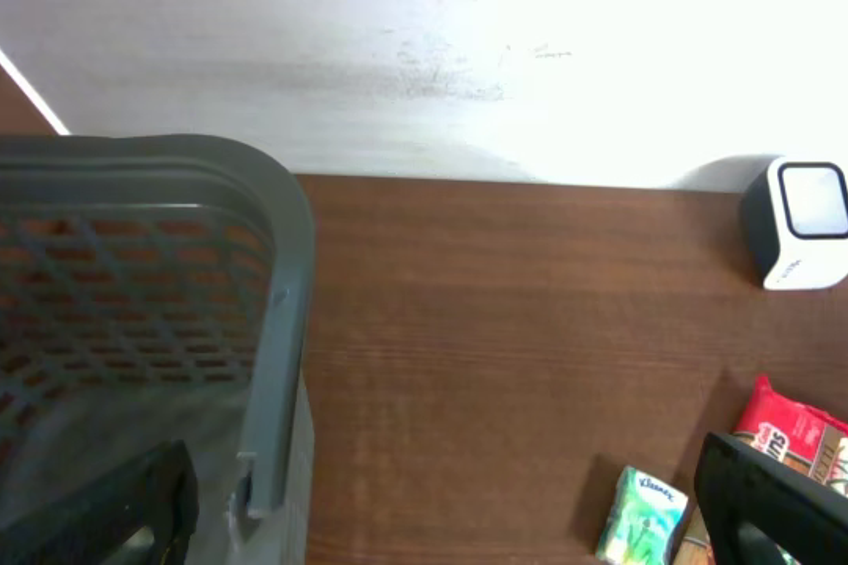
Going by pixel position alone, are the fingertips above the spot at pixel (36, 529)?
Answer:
Yes
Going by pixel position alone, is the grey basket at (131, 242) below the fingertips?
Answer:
No
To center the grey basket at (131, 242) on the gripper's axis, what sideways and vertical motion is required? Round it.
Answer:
0.18 m left and 0.03 m down
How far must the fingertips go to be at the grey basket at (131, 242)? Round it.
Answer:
Approximately 0.26 m
